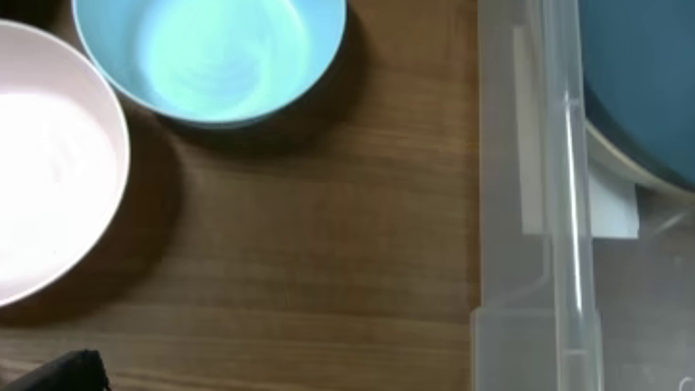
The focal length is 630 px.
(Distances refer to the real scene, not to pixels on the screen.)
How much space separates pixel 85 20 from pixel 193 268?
122mm

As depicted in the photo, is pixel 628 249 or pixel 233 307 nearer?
pixel 233 307

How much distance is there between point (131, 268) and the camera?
0.989ft

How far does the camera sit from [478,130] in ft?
1.121

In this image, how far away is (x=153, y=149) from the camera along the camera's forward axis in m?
0.315

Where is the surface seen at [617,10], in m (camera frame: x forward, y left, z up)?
(0.351, -0.159, 0.109)

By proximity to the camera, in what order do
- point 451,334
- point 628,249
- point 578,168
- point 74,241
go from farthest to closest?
point 628,249
point 451,334
point 74,241
point 578,168

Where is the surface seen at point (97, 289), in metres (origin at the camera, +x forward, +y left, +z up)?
(0.298, 0.112, -0.042)

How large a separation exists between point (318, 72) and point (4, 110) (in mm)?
145

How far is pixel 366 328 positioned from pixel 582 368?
13.9 centimetres

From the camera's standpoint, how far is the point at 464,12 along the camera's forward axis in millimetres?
356

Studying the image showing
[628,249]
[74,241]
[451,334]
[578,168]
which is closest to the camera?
[578,168]

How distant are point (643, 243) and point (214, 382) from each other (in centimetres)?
23.8

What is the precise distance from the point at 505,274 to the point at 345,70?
0.138 meters

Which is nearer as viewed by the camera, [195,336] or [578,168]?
[578,168]

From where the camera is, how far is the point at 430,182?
0.331m

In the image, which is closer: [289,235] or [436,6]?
[289,235]

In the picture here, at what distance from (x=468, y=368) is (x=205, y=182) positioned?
0.160 meters

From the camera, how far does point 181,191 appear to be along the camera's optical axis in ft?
1.025

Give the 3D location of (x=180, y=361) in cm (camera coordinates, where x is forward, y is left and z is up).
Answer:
(29.6, 7.5, -7.5)

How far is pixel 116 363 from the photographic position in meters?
0.292

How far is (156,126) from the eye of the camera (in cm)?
31.7

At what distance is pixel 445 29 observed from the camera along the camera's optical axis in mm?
352
